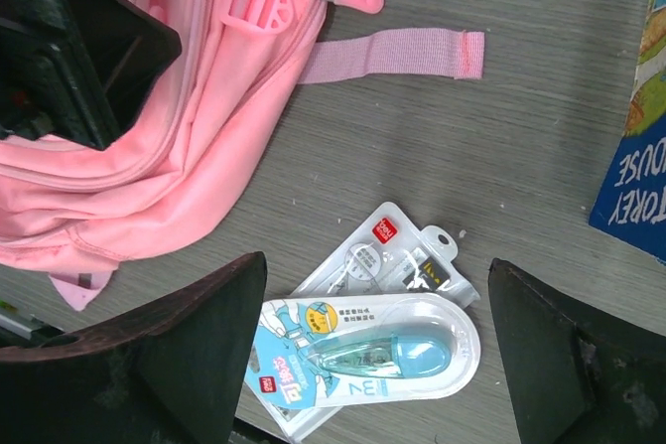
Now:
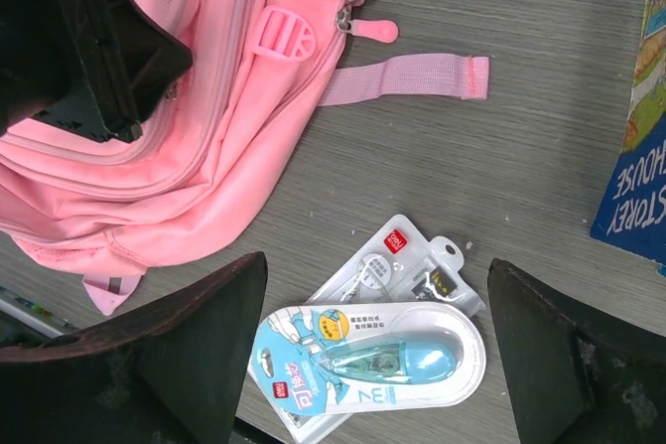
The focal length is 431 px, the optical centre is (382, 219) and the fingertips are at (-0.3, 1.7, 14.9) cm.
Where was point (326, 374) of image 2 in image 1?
[315, 369]
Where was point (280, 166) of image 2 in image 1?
[258, 151]
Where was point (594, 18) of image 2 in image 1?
out of view
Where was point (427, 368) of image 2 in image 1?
[420, 361]
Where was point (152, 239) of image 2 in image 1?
[121, 234]
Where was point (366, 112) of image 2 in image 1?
[351, 91]
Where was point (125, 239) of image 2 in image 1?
[91, 235]
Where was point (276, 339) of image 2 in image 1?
[261, 333]
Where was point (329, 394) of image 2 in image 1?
[318, 388]
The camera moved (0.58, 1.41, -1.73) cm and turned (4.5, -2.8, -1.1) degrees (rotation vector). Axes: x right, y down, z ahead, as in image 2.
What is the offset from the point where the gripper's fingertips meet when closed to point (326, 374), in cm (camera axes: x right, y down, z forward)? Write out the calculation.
Same point in image 1: (315, 369)
Lens distortion: small
With the camera's turn undone = (315, 369) rotated by (-4.5, 2.8, 1.1) degrees = (331, 406)
Parallax in y = 406 − 374 = 32 px
Pixels from centre = 406 − 219 = 187 px
Depth = (focal length × move down − pixels from centre × move ahead) / parallax = (431 × 1.41 − 187 × (-1.73)) / 32 = (607.71 − (-323.51)) / 32 = 931.22 / 32 = 29.1 cm
Right of the camera = (x − centre x) × depth / focal length = (326 − 382) × 29.1 / 431 = -3.8 cm
Down from the camera = (y − centre y) × depth / focal length = (374 − 219) × 29.1 / 431 = 10.5 cm
From the fingertips = (right, down, depth) − fingertips = (-3.8, 10.5, 29.1) − (-0.3, 1.7, 14.9) = (-3.5, 8.8, 14.2) cm
Is that point where the fingertips would close? no
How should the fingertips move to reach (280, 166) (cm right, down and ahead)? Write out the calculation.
Same point in image 1: (258, 151)
Lens distortion: small
With the camera's turn undone = (258, 151) rotated by (-4.5, 2.8, 1.1) degrees = (283, 184)
Parallax in y = 184 − 166 = 18 px
Pixels from centre = 184 − 219 = -35 px
Depth = (focal length × move down − pixels from centre × move ahead) / parallax = (431 × 1.41 − (-35) × (-1.73)) / 18 = (607.71 − 60.55) / 18 = 547.16 / 18 = 30.4 cm
Right of the camera = (x − centre x) × depth / focal length = (280 − 382) × 30.4 / 431 = -7.2 cm
Down from the camera = (y − centre y) × depth / focal length = (166 − 219) × 30.4 / 431 = -3.7 cm
From the fingertips = (right, down, depth) − fingertips = (-7.2, -3.7, 30.4) − (-0.3, 1.7, 14.9) = (-6.9, -5.4, 15.5) cm
Is that point where the fingertips would close? no
